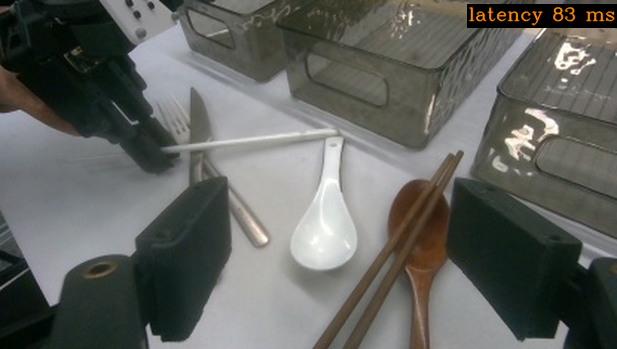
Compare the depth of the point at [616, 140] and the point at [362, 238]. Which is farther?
the point at [362, 238]
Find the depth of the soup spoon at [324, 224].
8.6 inches
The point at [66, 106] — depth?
8.3 inches
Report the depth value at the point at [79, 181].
11.5 inches
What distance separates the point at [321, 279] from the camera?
8.1 inches
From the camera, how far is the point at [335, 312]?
7.6 inches
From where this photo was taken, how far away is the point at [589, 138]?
6.8 inches
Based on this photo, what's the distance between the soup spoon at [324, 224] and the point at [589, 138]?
6.2 inches
